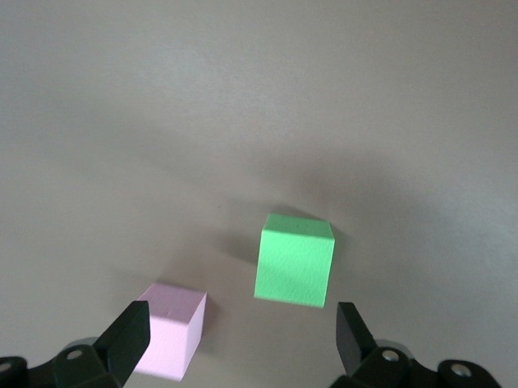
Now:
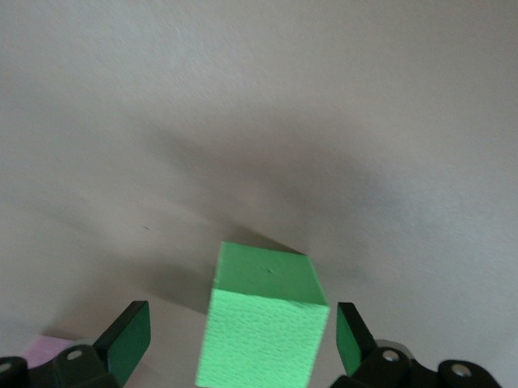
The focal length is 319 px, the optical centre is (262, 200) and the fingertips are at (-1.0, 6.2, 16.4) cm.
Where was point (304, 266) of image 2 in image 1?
[324, 225]
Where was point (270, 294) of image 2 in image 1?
[297, 233]
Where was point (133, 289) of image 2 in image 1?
[211, 250]
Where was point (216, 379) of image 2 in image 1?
[266, 292]
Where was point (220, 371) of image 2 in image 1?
[268, 287]
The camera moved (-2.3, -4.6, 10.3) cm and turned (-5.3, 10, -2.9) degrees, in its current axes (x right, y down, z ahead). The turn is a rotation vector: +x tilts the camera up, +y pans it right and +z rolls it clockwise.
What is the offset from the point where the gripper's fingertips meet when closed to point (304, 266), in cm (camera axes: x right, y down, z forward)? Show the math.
In image 1: (324, 225)
Lens distortion: small
With the camera's turn undone = (324, 225) rotated by (5.3, -10, 2.9) degrees = (267, 197)
Parallax in y = 197 − 266 = -69 px
Pixels from centre = 197 − 200 = -3 px
Depth = (focal length × move down − pixels from centre × move ahead) ÷ parallax = (319 × (-4.6) − (-3) × 10.3) ÷ (-69) = (-1467.4 − (-30.9)) ÷ (-69) = -1436.5 ÷ (-69) = 20.8 cm
Right of the camera = (x − centre x) × depth ÷ focal length = (304 − 262) × 20.8 ÷ 319 = 2.7 cm
Down from the camera = (y − centre y) × depth ÷ focal length = (266 − 200) × 20.8 ÷ 319 = 4.3 cm
Offset = (right, down, depth) − fingertips = (2.7, 4.3, 20.8) − (-1.0, 6.2, 16.4) = (3.7, -1.9, 4.4) cm
Would closing now pinch that exact spot? no
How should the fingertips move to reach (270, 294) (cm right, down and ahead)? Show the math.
In image 1: (297, 233)
Lens distortion: small
With the camera's turn undone = (297, 233) rotated by (5.3, -10, 2.9) degrees = (240, 204)
Parallax in y = 204 − 294 = -90 px
Pixels from centre = 204 − 200 = 4 px
Depth = (focal length × move down − pixels from centre × move ahead) ÷ parallax = (319 × (-4.6) − 4 × 10.3) ÷ (-90) = (-1467.4 − 41.2) ÷ (-90) = -1508.6 ÷ (-90) = 16.8 cm
Right of the camera = (x − centre x) × depth ÷ focal length = (270 − 262) × 16.8 ÷ 319 = 0.4 cm
Down from the camera = (y − centre y) × depth ÷ focal length = (294 − 200) × 16.8 ÷ 319 = 5.0 cm
Offset = (right, down, depth) − fingertips = (0.4, 5.0, 16.8) − (-1.0, 6.2, 16.4) = (1.4, -1.2, 0.4) cm
Would closing now pinch that exact spot? maybe
